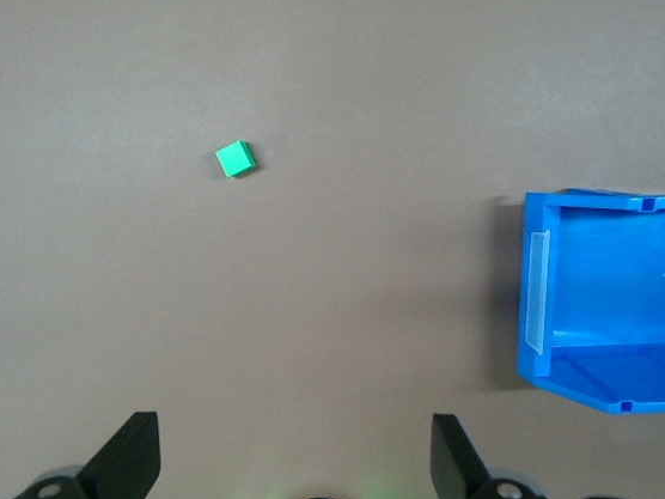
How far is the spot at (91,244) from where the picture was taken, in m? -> 0.632 m
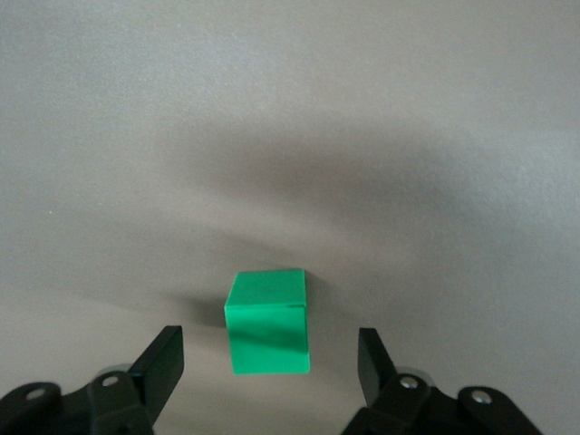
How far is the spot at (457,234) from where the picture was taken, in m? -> 0.166 m
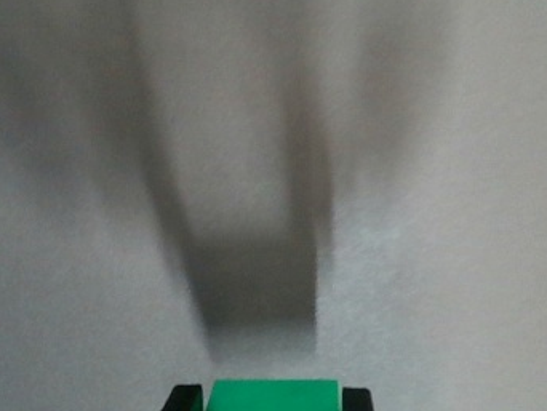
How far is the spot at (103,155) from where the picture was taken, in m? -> 0.171 m
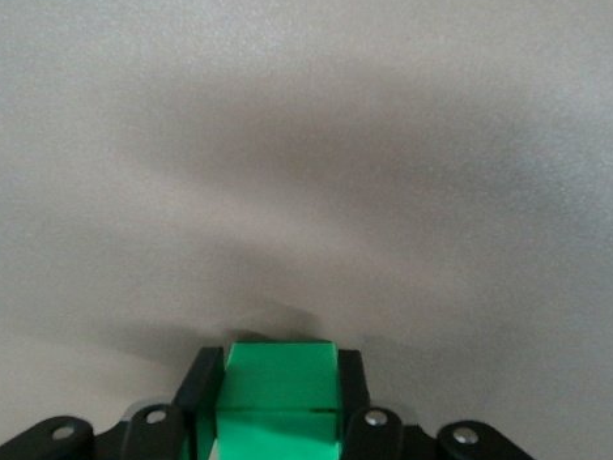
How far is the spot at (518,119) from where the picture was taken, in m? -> 0.143 m
